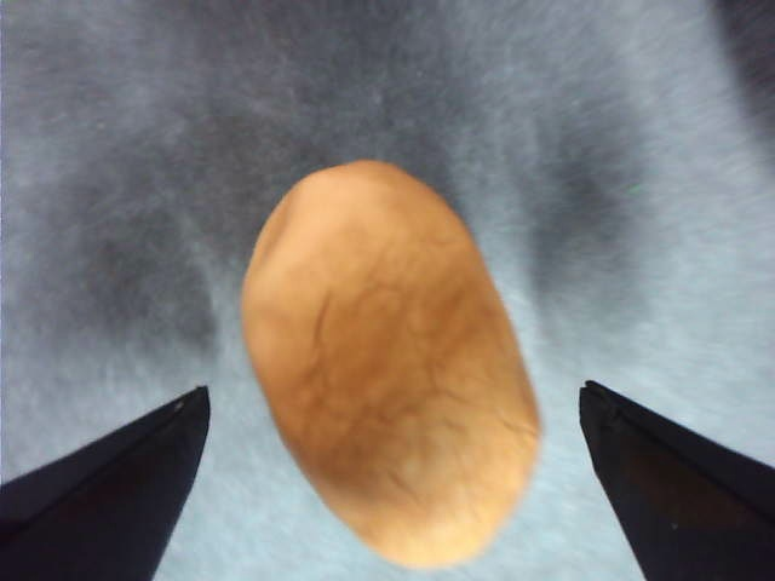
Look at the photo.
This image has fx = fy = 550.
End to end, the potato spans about 3.6 in.
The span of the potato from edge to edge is 2.2 in.
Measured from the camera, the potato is 4.3 in away.
